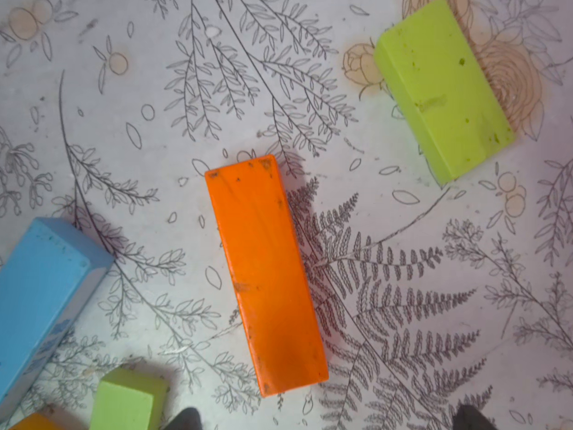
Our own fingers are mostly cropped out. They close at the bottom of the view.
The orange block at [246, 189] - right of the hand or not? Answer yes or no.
no
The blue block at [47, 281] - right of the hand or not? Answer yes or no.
no
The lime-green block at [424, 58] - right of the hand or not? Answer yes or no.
yes
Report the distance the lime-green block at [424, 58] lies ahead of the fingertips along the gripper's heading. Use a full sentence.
Looking down the gripper's axis, the fingertips are behind the lime-green block at [424, 58] by 78 millimeters.
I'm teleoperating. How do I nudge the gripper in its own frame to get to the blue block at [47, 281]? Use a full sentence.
Measured from the fingertips in gripper coordinates, the blue block at [47, 281] lies 113 millimeters to the left, 22 millimeters up and 43 millimeters forward.
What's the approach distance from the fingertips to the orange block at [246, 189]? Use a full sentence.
The forward distance from the fingertips along the gripper's axis to the orange block at [246, 189] is 59 millimeters.
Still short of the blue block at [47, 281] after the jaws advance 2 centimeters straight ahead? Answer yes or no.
yes
